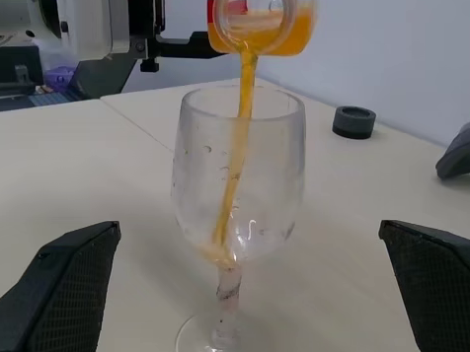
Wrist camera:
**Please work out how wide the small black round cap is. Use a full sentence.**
The small black round cap is approximately 64mm in width.

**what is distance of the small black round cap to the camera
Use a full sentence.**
The camera is separated from the small black round cap by 638mm.

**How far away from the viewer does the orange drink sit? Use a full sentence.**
The camera sees the orange drink at a depth of 182mm.

